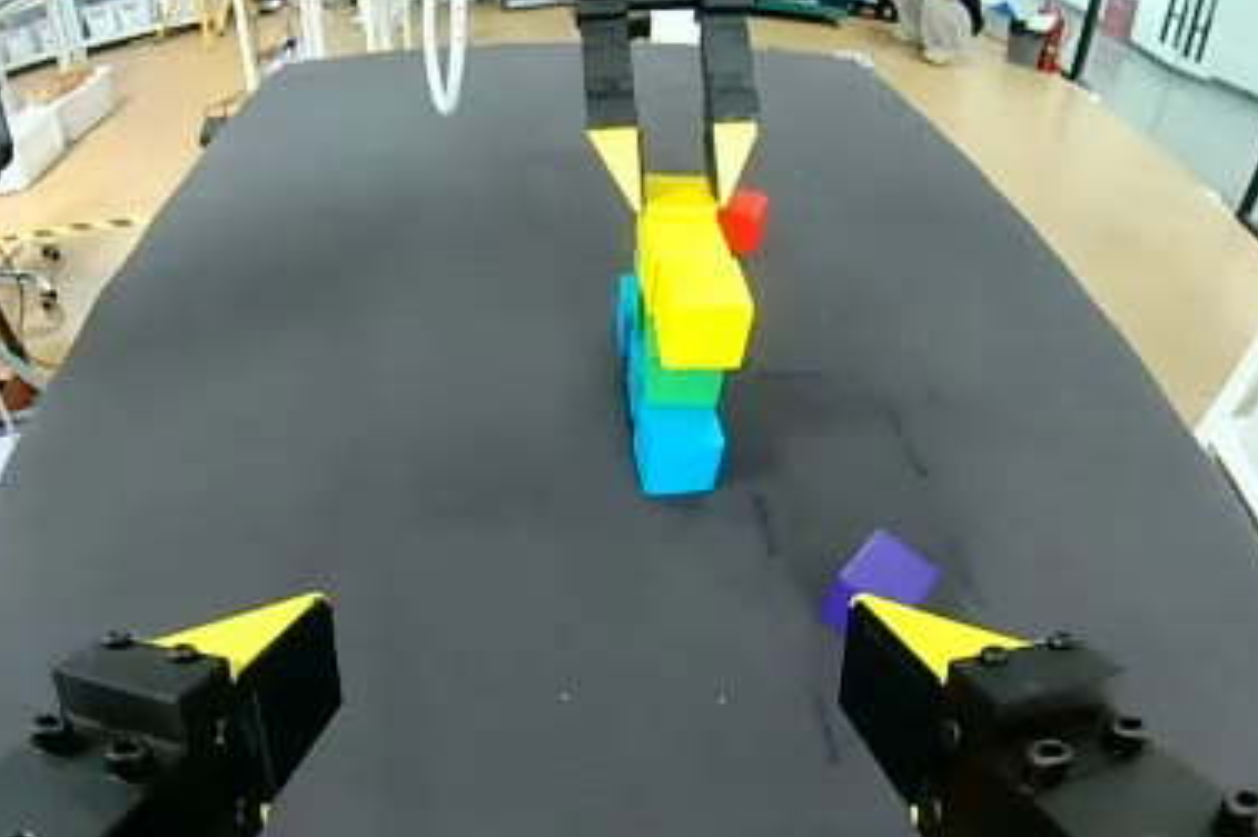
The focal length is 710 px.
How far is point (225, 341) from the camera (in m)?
0.348
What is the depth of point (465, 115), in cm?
56.9
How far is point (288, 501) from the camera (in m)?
0.277
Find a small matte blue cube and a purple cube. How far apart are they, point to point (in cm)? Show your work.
Small matte blue cube: pixel (679, 441), depth ≈ 27.6 cm
Purple cube: pixel (885, 568), depth ≈ 23.2 cm
Difference in the image plane ≈ 8.4 cm
Depth difference = 27.6 − 23.2 = 4.4 cm
Distance = √(difference in the image plane² + depth difference²) = √(8.4² + 4.4²) = 9.5 cm
